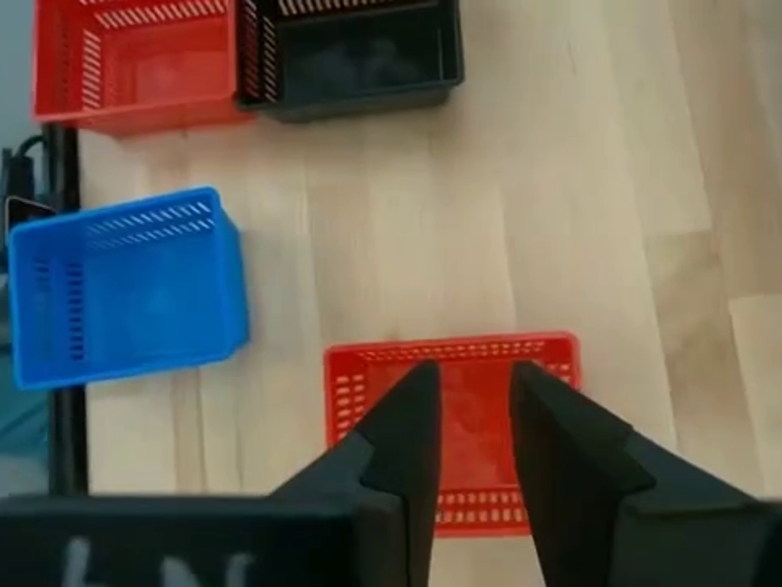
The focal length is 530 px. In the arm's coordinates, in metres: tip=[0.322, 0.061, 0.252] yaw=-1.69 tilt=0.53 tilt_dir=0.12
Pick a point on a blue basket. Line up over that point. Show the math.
Blue basket: pixel (126, 271)
Where the gripper would land: (493, 380)
Gap right in the image ≈ -0.276 m
Gap up in the image ≈ 0.079 m
Image right, in the arm's axes = (cos(yaw), sin(yaw)) = (cos(-1.69), sin(-1.69)) = (-0.119, -0.993)
Image up, in the arm's axes = (-sin(yaw), cos(yaw)) = (0.993, -0.119)
Move = gap right · image right + gap up · image up = -0.276 · (-0.119, -0.993) + 0.079 · (0.993, -0.119) = (0.111, 0.265) m
Goal = tip + move = (0.322, 0.061) + (0.111, 0.265) = (0.433, 0.326) m
Length of the move = √(0.111² + 0.265²) = 0.287 m
Lined up already (within 0.02 m)? 0.287 ≥ 0.02, so no
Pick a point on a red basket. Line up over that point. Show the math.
Red basket: pixel (481, 511)
Where the gripper would land: (493, 380)
Gap right in the image ≈ -0.008 m
Gap up in the image ≈ -0.082 m
Image right, in the arm's axes = (cos(yaw), sin(yaw)) = (cos(-1.69), sin(-1.69)) = (-0.119, -0.993)
Image up, in the arm's axes = (-sin(yaw), cos(yaw)) = (0.993, -0.119)
Move = gap right · image right + gap up · image up = -0.008 · (-0.119, -0.993) + (-0.082) · (0.993, -0.119) = (-0.080, 0.018) m
Goal = tip + move = (0.322, 0.061) + (-0.080, 0.018) = (0.242, 0.079) m
Length of the move = √((-0.080)² + 0.018²) = 0.082 m
Lined up already (within 0.02 m)? 0.082 ≥ 0.02, so no
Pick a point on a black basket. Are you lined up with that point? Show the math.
Black basket: pixel (347, 57)
Where the gripper would land: (493, 380)
Gap right in the image ≈ -0.105 m
Gap up in the image ≈ 0.237 m
Image right, in the arm's axes = (cos(yaw), sin(yaw)) = (cos(-1.69), sin(-1.69)) = (-0.119, -0.993)
Image up, in the arm's axes = (-sin(yaw), cos(yaw)) = (0.993, -0.119)
Move = gap right · image right + gap up · image up = -0.105 · (-0.119, -0.993) + 0.237 · (0.993, -0.119) = (0.248, 0.076) m
Goal = tip + move = (0.322, 0.061) + (0.248, 0.076) = (0.570, 0.137) m
Length of the move = √(0.248² + 0.076²) = 0.259 m
Lined up (within 0.02 m)? 0.259 ≥ 0.02, so no
